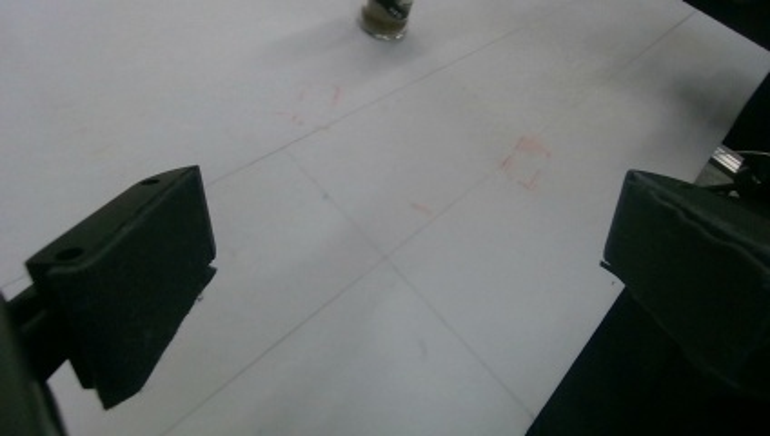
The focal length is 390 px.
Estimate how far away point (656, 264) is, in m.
0.07
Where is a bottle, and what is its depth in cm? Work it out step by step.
Location: (384, 20)
Endpoints: (360, 19), (407, 19)
Size in pixels = 407 - 360 = 47 px
Physical size: about 3.7 cm
Distance = focal length * physical size / size in pixels = 390 * 3.7 / 47 = 30.7 cm
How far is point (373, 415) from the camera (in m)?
0.17
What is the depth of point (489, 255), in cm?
23.0
